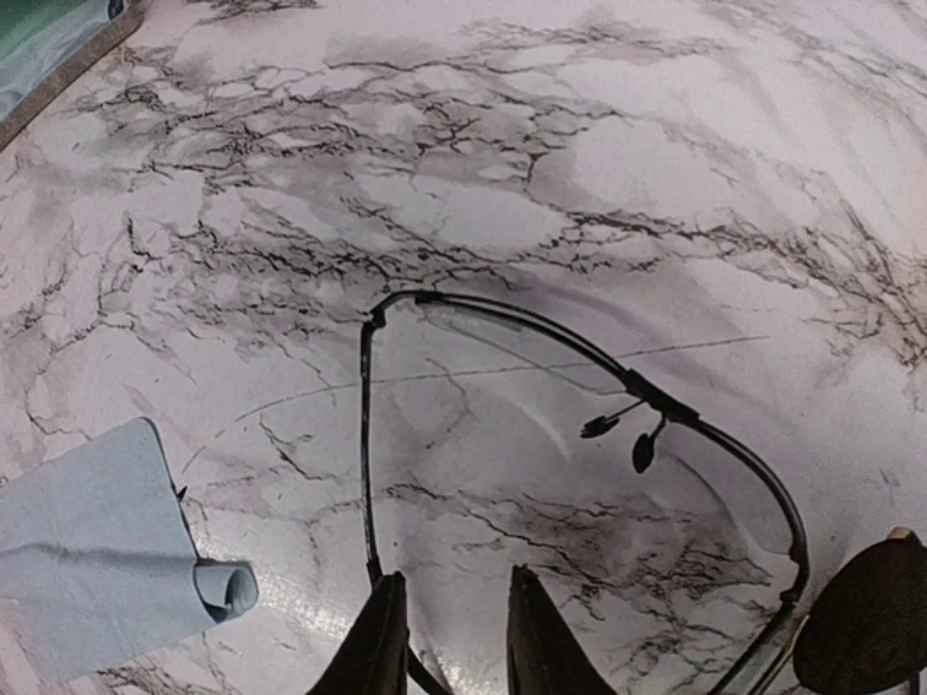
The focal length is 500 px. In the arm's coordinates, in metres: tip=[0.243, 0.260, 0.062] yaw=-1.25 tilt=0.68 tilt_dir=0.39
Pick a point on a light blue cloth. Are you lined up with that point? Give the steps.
Light blue cloth: pixel (105, 578)
Going straight down, the gripper lands at: (465, 549)
Error right in the picture ≈ -0.137 m
Error up in the picture ≈ -0.023 m
Picture right, in the arm's axes = (cos(yaw), sin(yaw)) = (cos(-1.25), sin(-1.25)) = (0.315, -0.949)
Picture up, in the arm's axes = (-sin(yaw), cos(yaw)) = (0.949, 0.315)
Move = error right * picture right + error up * picture up = -0.137 * (0.315, -0.949) + (-0.023) * (0.949, 0.315) = (-0.065, 0.123) m
Target = tip + move = (0.243, 0.260) + (-0.065, 0.123) = (0.178, 0.383) m
Distance to move = sqrt((-0.065)^2 + 0.123^2) = 0.139 m
Lined up (within 0.02 m)? 0.139 >= 0.02, so no
